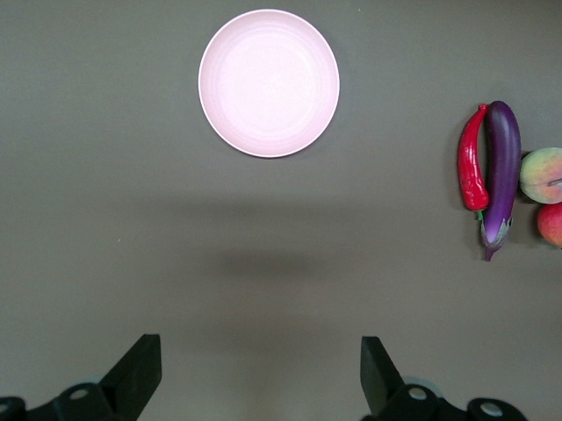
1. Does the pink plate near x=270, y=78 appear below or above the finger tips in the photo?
In the photo, the pink plate near x=270, y=78 is above the finger tips.
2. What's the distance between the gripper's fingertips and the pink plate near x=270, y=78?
The gap from the gripper tips to the pink plate near x=270, y=78 is around 415 millimetres.
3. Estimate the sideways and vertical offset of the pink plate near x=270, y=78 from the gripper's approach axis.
The alignment correction needed for the pink plate near x=270, y=78 in the gripper's own frame is 10 millimetres left and 229 millimetres up.
